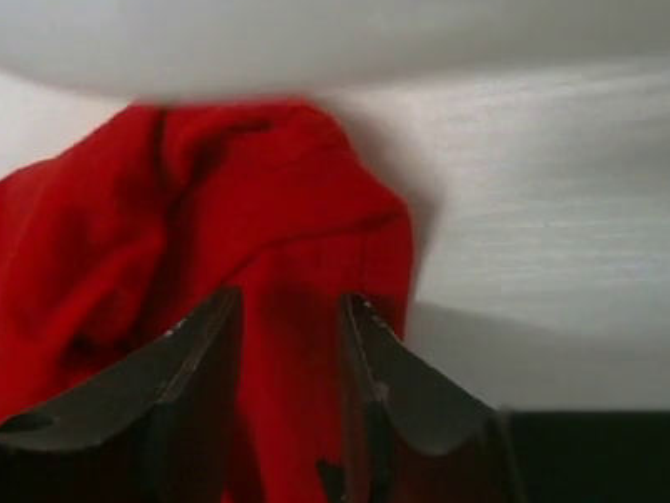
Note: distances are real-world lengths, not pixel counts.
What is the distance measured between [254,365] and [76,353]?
54mm

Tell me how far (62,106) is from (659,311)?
0.542ft

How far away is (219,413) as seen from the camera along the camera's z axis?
126 millimetres

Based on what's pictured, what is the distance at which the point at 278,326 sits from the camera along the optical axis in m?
0.160

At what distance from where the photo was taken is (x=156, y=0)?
0.535 ft

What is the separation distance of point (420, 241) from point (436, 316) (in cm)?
1.7

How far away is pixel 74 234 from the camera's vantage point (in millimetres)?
169

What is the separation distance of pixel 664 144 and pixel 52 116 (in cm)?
16.5

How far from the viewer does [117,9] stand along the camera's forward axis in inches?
6.70

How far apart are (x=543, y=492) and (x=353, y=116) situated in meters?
0.118

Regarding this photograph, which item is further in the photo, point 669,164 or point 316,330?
point 316,330

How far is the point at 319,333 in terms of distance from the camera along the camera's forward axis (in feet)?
0.513

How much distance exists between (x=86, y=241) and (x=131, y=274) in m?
0.015

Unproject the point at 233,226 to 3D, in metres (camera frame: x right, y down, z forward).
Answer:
(-0.025, -0.006, 0.161)

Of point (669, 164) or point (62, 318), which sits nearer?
point (669, 164)

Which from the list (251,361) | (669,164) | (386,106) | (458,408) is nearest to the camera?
(458,408)

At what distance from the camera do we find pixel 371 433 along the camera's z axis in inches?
3.26

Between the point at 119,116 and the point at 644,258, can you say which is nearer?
the point at 644,258

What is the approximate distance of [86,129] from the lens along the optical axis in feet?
0.616

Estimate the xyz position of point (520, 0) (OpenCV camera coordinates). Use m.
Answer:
(0.034, -0.046, 0.120)

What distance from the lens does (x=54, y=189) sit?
169 millimetres

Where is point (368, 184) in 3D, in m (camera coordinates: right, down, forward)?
(0.007, -0.015, 0.142)

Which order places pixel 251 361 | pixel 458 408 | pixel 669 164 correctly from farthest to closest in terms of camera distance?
1. pixel 251 361
2. pixel 669 164
3. pixel 458 408
